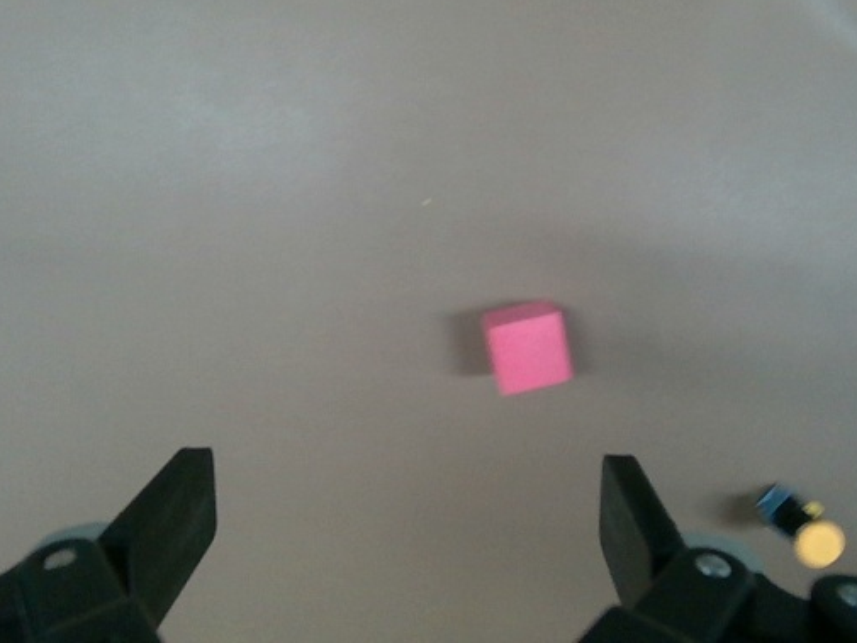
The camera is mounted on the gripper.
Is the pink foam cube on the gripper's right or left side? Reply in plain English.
With respect to the fingers, the pink foam cube is located on the right.
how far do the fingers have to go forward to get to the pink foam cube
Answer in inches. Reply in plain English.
For the fingertips to be even with the pink foam cube, the arm must advance 15.0 inches.
